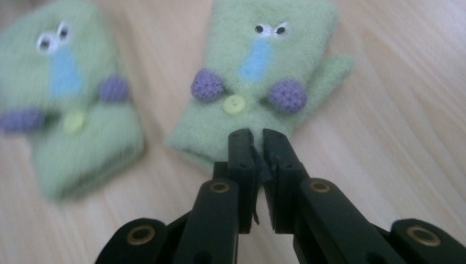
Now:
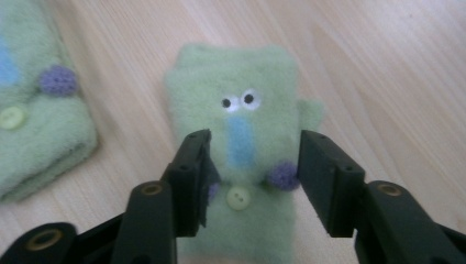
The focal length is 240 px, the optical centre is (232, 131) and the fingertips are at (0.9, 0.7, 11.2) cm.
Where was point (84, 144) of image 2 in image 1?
[132, 149]
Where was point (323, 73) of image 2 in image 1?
[375, 79]
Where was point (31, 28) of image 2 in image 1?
[94, 43]
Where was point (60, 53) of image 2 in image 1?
[117, 64]
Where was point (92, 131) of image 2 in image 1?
[140, 136]
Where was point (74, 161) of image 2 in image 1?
[122, 164]
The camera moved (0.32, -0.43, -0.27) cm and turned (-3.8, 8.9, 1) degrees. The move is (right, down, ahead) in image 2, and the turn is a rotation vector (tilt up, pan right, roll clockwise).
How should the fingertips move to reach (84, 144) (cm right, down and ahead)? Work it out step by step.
In image 1: (132, 149)
Lens distortion: small
Without the rotation = (132, 149) rotated by (3.8, -8.9, -1) degrees = (85, 136)
Disparity in y = 136 - 144 = -8 px, too small to triangulate
Depth by eye ≈ 11.9 cm
Right of the camera = (x - centre x) * depth / focal length = (84 - 232) * 11.9 / 240 = -7.3 cm
Down from the camera = (y - centre y) * depth / focal length = (144 - 131) * 11.9 / 240 = 0.6 cm
Offset = (right, down, depth) - fingertips = (-7.3, 0.6, 11.9) - (0.9, 0.7, 11.2) = (-8.2, -0.1, 0.7) cm
Between the fingers? no
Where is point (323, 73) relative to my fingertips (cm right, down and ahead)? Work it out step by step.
In image 1: (375, 79)
Lens distortion: small
Without the rotation = (375, 79) rotated by (3.8, -8.9, -1) degrees = (329, 65)
Disparity in y = 65 - 73 = -8 px, too small to triangulate
Depth by eye ≈ 15.0 cm
Right of the camera = (x - centre x) * depth / focal length = (323 - 232) * 15.0 / 240 = 5.7 cm
Down from the camera = (y - centre y) * depth / focal length = (73 - 131) * 15.0 / 240 = -3.6 cm
Offset = (right, down, depth) - fingertips = (5.7, -3.6, 15.0) - (0.9, 0.7, 11.2) = (4.8, -4.3, 3.8) cm
Between the fingers? no
